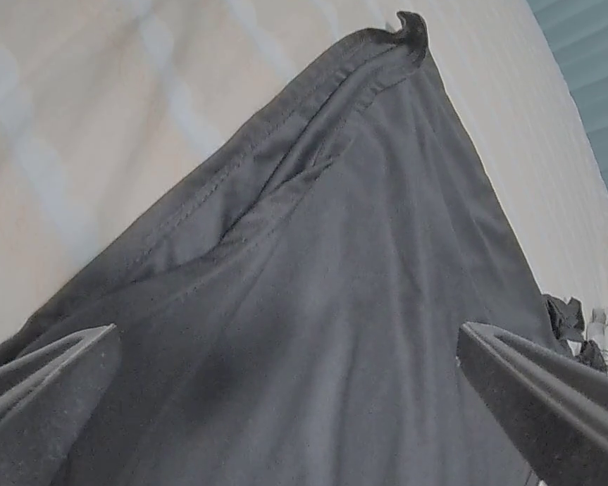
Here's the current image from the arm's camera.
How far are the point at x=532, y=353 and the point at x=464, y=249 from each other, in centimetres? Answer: I'd say 25.0 centimetres.
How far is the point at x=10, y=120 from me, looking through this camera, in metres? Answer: I'd say 0.114 metres.
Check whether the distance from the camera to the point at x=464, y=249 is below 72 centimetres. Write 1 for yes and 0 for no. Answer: 1
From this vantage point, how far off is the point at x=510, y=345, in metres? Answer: It's about 0.083 metres away.
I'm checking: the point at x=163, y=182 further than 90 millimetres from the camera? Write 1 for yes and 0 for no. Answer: 1
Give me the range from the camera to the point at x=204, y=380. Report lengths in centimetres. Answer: Approximately 15.9 centimetres.
